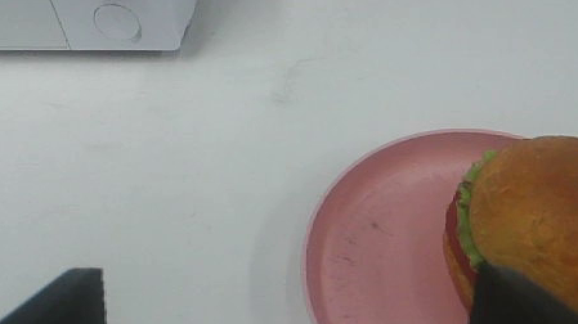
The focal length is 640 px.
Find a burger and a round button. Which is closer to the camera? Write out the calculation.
Burger: at (561, 210), depth ≈ 30.1 cm
Round button: at (115, 21), depth ≈ 50.8 cm
Compare the depths: 30.1 < 50.8
Answer: burger
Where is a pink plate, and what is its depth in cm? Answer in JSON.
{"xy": [390, 316], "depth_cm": 37.5}
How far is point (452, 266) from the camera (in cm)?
36.7
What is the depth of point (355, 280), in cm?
39.2
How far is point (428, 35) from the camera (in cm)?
54.7
